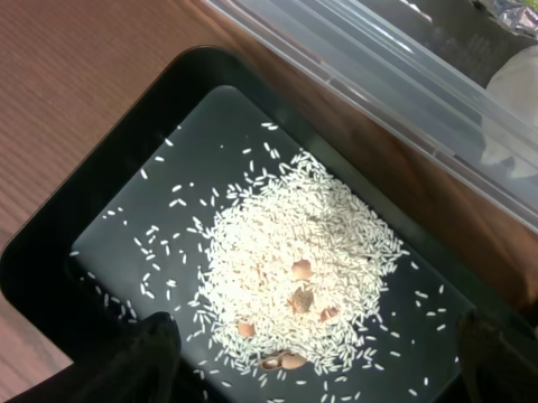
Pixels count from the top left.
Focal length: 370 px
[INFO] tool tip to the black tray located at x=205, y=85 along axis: 0.173 metres
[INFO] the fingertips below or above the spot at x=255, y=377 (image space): above
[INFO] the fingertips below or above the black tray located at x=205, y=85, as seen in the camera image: below
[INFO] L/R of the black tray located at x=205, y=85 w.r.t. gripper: left
